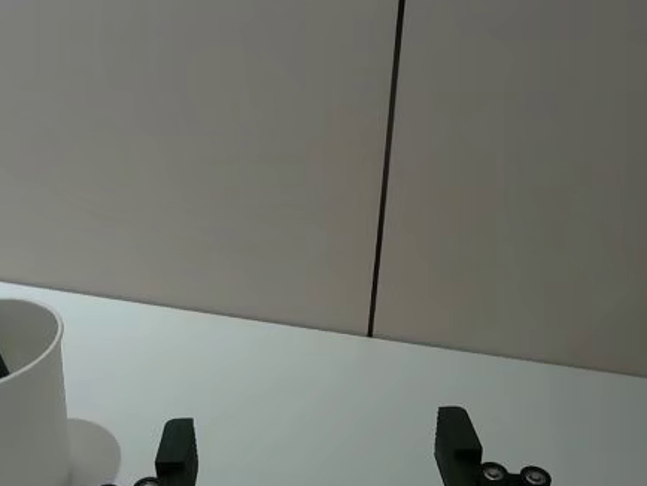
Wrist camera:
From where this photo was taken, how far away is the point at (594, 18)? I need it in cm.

37.3 centimeters

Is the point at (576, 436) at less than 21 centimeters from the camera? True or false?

false

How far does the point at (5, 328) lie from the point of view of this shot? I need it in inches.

13.5 inches

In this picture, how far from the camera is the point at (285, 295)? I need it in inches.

20.4 inches

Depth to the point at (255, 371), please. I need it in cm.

47.3 centimeters

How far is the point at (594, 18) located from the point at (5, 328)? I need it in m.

0.408 meters

